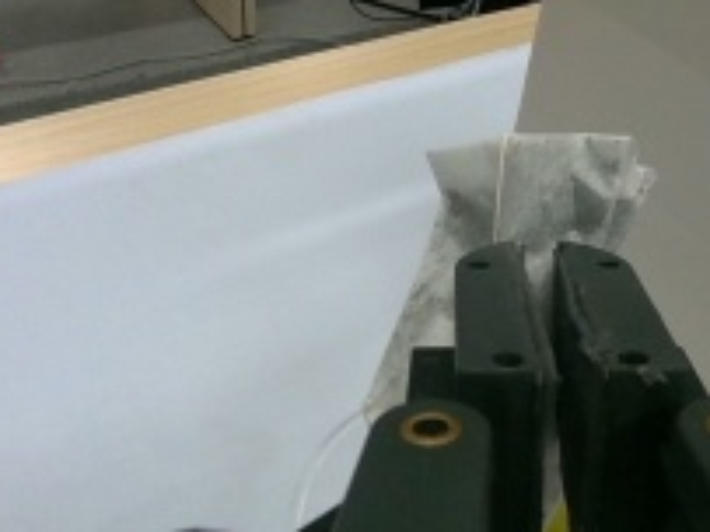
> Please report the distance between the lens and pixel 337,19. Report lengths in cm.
187 centimetres.
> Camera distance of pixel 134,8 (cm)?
184 centimetres.
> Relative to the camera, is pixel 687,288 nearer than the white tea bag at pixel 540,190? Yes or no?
No.
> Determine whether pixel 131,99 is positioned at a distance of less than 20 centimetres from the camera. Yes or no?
No.
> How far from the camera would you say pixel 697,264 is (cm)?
17 centimetres.
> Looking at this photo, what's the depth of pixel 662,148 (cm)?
17 centimetres.
